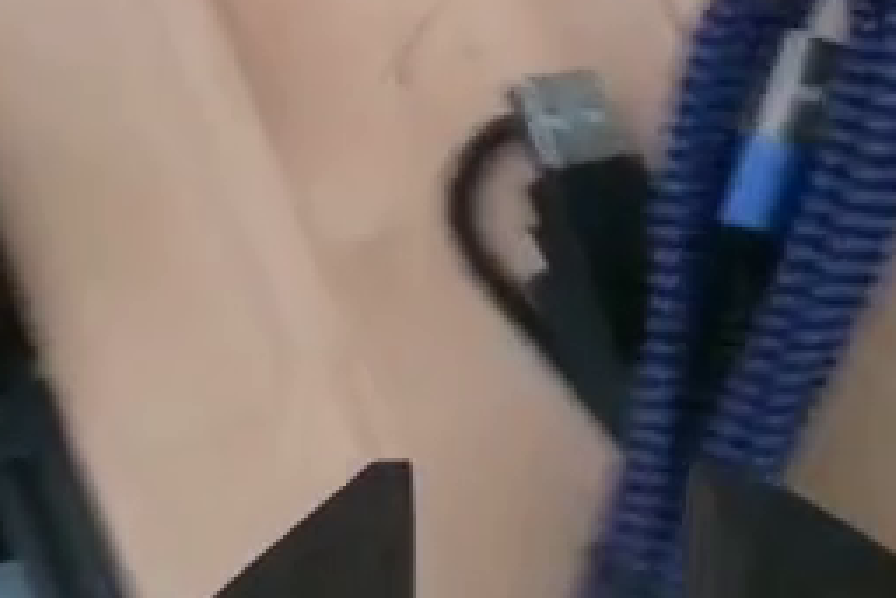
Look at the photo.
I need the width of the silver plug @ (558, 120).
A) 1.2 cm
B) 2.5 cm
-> A
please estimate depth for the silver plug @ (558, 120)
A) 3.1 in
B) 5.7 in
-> B
